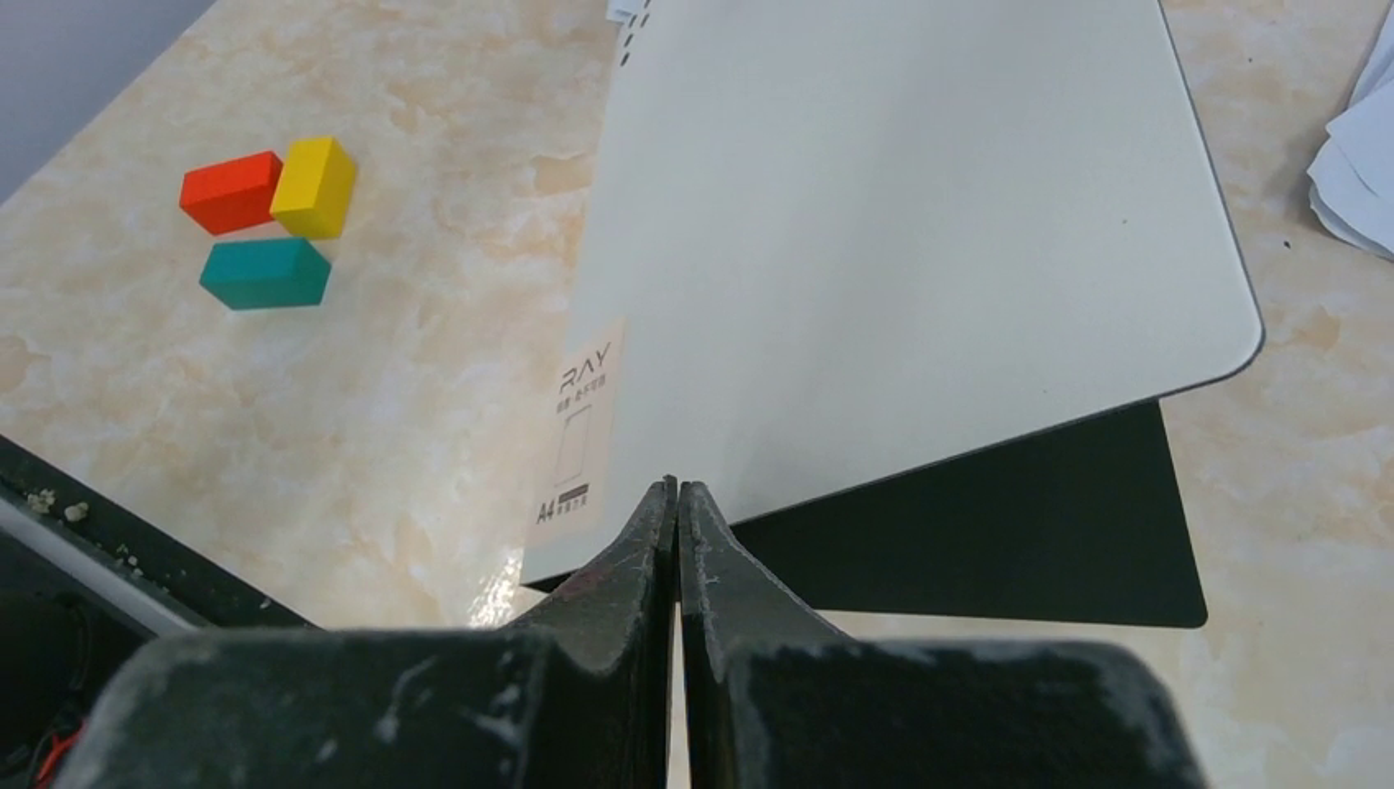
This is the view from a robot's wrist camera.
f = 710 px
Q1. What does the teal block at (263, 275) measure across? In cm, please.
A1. 3.3 centimeters

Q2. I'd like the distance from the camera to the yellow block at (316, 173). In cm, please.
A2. 36.8 centimeters

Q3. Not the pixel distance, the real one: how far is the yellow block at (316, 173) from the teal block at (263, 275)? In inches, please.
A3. 2.6 inches

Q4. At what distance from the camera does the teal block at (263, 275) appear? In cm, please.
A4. 34.0 centimeters

